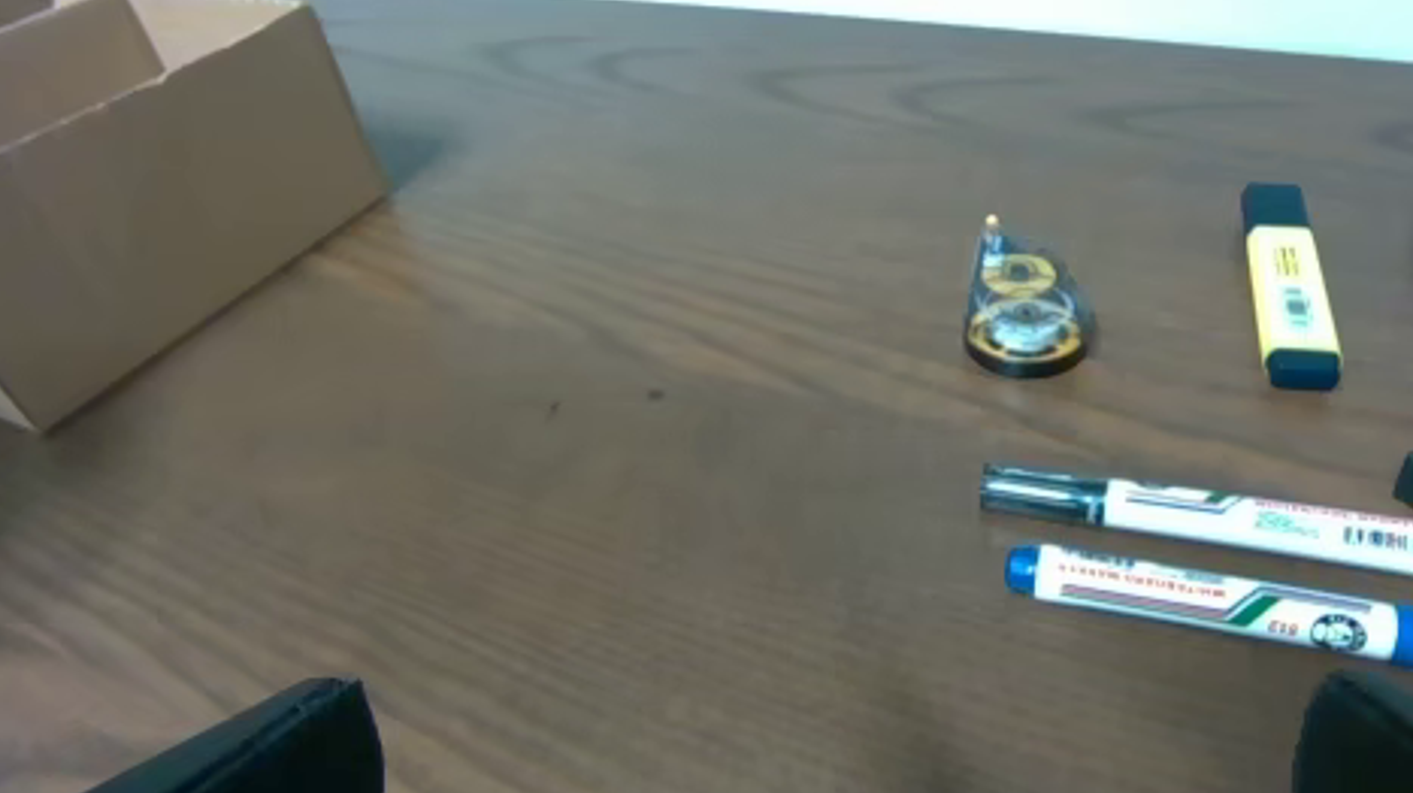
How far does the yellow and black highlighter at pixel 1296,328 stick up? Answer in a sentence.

In this pose, the height of the yellow and black highlighter at pixel 1296,328 is 0.017 m.

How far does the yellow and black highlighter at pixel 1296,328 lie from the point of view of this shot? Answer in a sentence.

The distance from the camera to the yellow and black highlighter at pixel 1296,328 comes out to 0.346 m.

